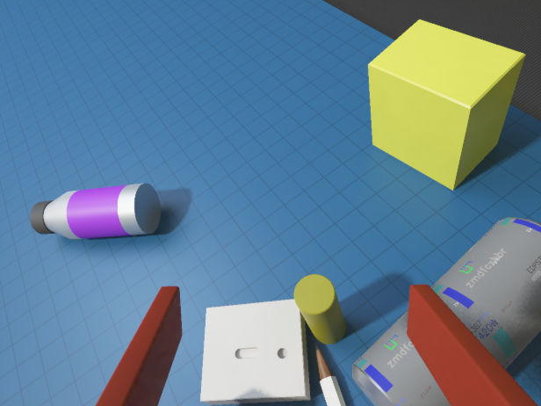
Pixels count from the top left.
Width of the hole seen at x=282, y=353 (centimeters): 0.7 cm
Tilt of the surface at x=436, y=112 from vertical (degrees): 0°
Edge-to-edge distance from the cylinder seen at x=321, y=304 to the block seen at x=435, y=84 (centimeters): 12.6 cm
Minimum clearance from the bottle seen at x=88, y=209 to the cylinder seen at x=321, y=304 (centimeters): 15.3 cm
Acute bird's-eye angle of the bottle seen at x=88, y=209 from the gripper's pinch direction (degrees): 4°
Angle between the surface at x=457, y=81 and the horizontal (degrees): 0°
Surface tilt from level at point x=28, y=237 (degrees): 0°
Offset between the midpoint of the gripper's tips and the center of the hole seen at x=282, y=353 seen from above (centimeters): 3.5 cm
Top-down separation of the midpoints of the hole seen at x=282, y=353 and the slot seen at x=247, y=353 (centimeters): 2.3 cm
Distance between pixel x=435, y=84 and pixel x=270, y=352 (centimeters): 19.7 cm
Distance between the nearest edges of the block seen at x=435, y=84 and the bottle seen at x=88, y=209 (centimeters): 19.2 cm
